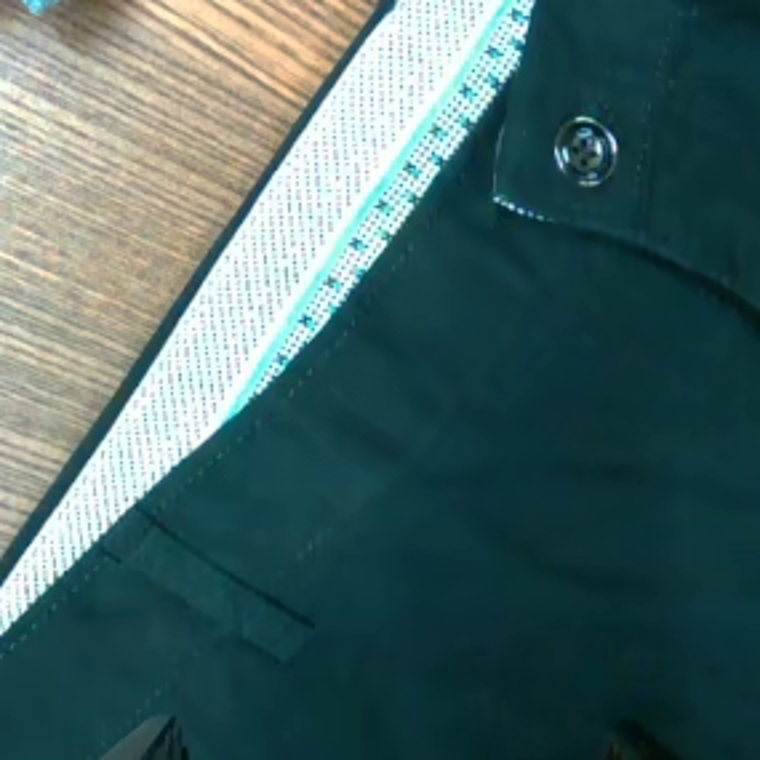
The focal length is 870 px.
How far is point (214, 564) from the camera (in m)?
0.199
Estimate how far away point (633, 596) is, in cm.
22.4
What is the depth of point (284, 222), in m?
0.188
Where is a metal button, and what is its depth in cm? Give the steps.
Location: (585, 150)
Edges: (559, 131), (611, 172)
Span in the image = √((611 - 559)² + (172 - 131)²) = 66 px
Physical span ≈ 1.5 cm
Distance = focal length · physical span / span in the image = 870 · 1.5 / 66 = 19.8 cm
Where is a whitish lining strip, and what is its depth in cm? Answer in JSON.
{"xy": [321, 321], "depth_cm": 19.4}
